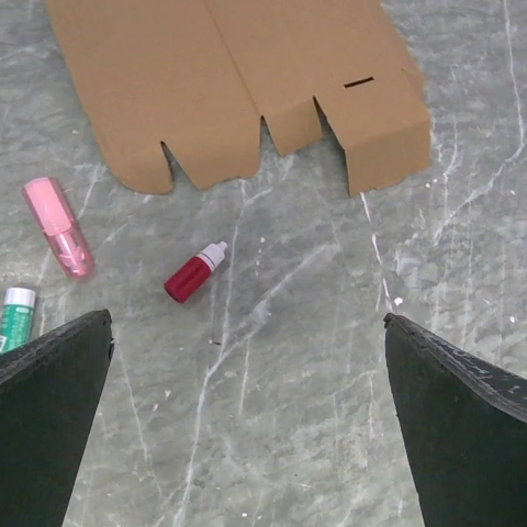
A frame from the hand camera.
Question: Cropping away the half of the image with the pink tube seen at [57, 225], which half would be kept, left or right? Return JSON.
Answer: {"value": "right"}

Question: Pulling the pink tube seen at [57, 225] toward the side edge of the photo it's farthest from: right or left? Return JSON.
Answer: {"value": "right"}

